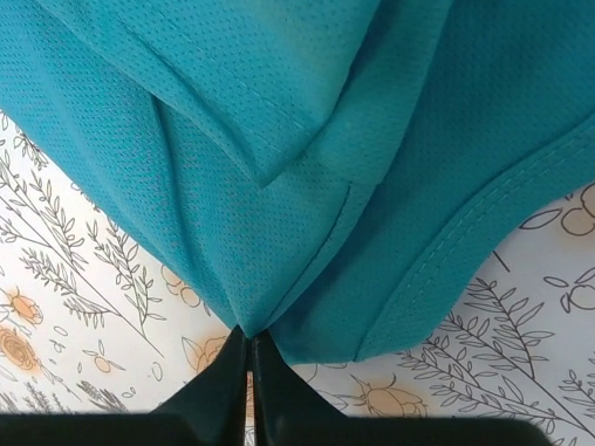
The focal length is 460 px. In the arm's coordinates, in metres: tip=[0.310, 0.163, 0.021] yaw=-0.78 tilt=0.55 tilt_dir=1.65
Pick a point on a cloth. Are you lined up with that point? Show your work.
Cloth: pixel (266, 118)
Where the gripper would land: (262, 319)
Error right in the picture ≈ 0.013 m
Error up in the picture ≈ 0.072 m
Picture right, in the arm's axes = (cos(yaw), sin(yaw)) = (cos(-0.78), sin(-0.78)) = (0.711, -0.703)
Picture up, in the arm's axes = (-sin(yaw), cos(yaw)) = (0.703, 0.711)
Move = error right · picture right + error up · picture up = 0.013 · (0.711, -0.703) + 0.072 · (0.703, 0.711) = (0.060, 0.042) m
Target = tip + move = (0.310, 0.163) + (0.060, 0.042) = (0.370, 0.205) m
Distance to move = √(0.060² + 0.042²) = 0.073 m
Lined up (within 0.02 m)? 0.073 ≥ 0.02, so no
